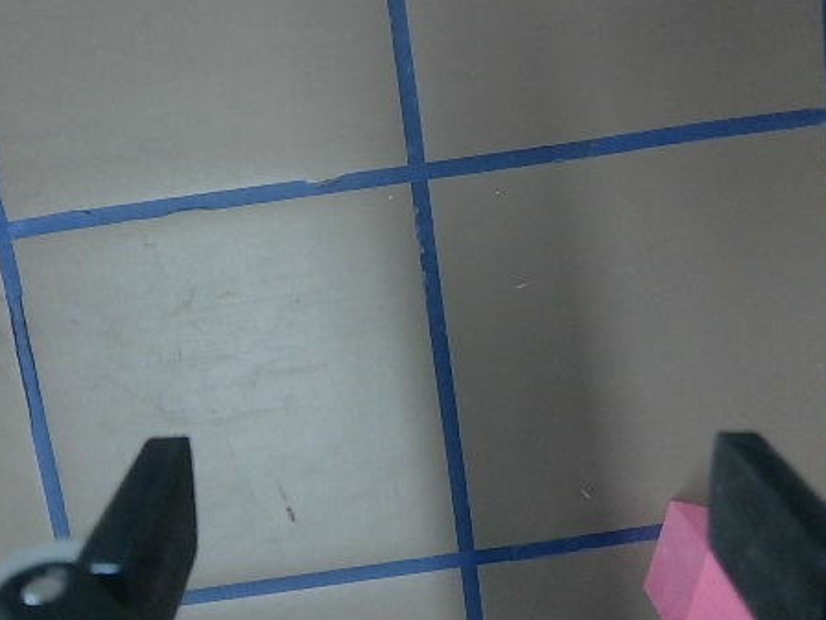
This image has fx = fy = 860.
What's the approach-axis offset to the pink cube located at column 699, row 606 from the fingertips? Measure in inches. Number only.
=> 10.5
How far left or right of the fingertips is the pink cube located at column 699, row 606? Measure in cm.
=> 14.9 to the right
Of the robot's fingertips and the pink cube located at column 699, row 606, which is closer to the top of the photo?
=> the robot's fingertips
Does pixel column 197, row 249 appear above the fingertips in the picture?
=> yes
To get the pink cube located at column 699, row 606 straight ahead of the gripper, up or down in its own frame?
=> down
